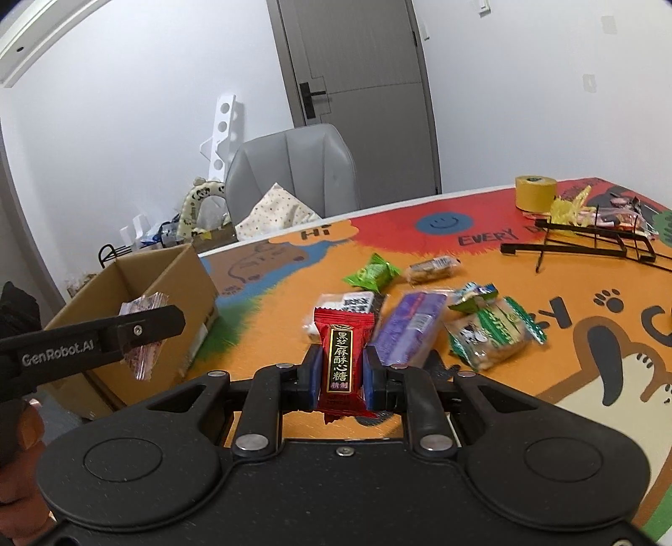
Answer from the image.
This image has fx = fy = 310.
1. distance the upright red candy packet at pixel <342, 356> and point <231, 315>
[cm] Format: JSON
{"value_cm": 28.6}
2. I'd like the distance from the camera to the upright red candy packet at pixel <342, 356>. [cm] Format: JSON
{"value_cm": 13.0}
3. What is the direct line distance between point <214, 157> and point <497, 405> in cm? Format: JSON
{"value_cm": 195.7}
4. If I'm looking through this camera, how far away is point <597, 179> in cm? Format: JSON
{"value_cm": 57.5}
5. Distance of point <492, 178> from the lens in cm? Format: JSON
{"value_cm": 130.4}
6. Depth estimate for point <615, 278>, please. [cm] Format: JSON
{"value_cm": 27.9}
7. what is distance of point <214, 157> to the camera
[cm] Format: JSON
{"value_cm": 168.0}
